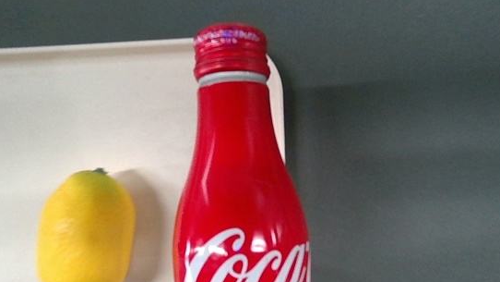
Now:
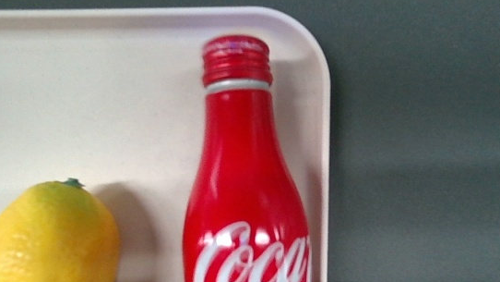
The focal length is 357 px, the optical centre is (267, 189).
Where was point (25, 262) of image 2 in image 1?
[74, 225]
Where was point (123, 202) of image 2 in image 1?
[135, 184]
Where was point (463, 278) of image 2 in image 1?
[392, 231]
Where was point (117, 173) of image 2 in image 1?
[130, 163]
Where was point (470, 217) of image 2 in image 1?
[395, 185]
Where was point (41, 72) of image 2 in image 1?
[69, 89]
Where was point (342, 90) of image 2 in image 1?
[295, 93]
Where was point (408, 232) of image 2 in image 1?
[349, 198]
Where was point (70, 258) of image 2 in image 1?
[103, 223]
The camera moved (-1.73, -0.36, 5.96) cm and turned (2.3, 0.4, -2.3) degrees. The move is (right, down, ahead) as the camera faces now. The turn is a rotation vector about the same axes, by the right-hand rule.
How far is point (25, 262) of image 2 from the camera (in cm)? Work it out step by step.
Match in image 1: (74, 225)
Lens distortion: small
Corrected for the turn = (74, 225) rotated by (-2.3, -0.4, 2.3) degrees = (68, 232)
Parallax in x = 68 - 25 = 43 px
Pixels from centre = 68 - 267 = -199 px
Depth = (focal length · move right - pixels from centre · move ahead) / parallax = (357 · (-1.73) - (-199) · 5.96) / 43 = (-617.61 - (-1186.04)) / 43 = 568.43 / 43 = 13.2 cm
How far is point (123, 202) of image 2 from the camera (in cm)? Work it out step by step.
Match in image 1: (135, 184)
Lens distortion: small
Corrected for the turn = (135, 184) rotated by (-2.3, -0.4, 2.3) degrees = (132, 193)
Parallax in x = 132 - 123 = 9 px, too small to triangulate
Depth by eye ≈ 17.8 cm
